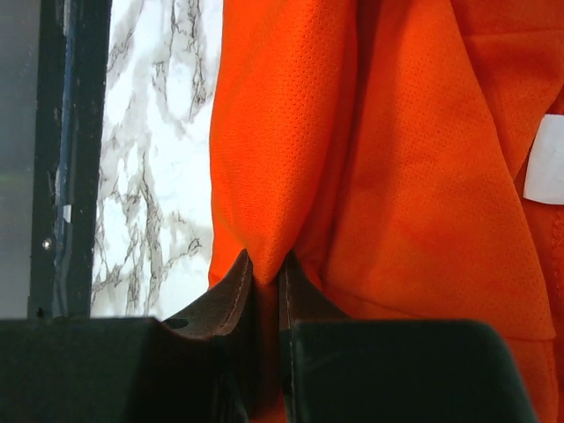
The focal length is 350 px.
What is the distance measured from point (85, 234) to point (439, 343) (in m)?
0.32

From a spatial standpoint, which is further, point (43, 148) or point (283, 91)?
point (43, 148)

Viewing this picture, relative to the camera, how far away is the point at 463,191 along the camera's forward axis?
11.1cm

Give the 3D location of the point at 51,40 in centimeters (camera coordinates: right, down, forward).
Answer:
(-21.6, -16.0, 31.7)

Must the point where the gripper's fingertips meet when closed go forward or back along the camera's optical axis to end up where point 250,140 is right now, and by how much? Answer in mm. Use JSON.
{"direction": "back", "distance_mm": 34}

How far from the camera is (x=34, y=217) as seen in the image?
0.35 metres

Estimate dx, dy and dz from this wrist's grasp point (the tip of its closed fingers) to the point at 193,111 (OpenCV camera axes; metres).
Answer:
(-0.049, -0.082, 0.061)

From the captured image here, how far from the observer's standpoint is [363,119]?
0.13 m

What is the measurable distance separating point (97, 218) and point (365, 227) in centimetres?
23.8

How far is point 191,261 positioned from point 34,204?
24.4 centimetres

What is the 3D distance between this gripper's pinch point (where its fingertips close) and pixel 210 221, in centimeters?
6.9

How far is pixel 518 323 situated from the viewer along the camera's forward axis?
104 mm

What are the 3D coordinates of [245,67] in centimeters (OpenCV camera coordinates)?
(-1.4, -5.1, 12.1)

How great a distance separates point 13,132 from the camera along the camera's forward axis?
380mm

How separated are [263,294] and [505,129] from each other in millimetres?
94

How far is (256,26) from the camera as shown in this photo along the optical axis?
4.63 inches

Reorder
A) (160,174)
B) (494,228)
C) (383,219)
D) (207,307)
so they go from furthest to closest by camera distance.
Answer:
(160,174) → (383,219) → (494,228) → (207,307)

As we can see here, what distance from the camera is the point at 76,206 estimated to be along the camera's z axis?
30.4 centimetres

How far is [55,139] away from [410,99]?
1.068ft

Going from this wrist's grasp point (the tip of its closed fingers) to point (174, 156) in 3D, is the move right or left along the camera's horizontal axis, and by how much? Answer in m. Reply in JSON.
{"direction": "left", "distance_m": 0.065}

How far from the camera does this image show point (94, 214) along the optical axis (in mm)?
285

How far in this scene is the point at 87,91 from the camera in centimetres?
28.6

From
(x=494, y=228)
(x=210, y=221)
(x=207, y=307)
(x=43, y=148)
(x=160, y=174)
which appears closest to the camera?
(x=207, y=307)

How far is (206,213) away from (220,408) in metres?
0.15

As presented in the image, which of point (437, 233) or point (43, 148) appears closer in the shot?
point (437, 233)

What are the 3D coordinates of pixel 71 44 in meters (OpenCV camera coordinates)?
(-0.185, -0.147, 0.297)

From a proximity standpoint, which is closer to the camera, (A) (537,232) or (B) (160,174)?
(A) (537,232)
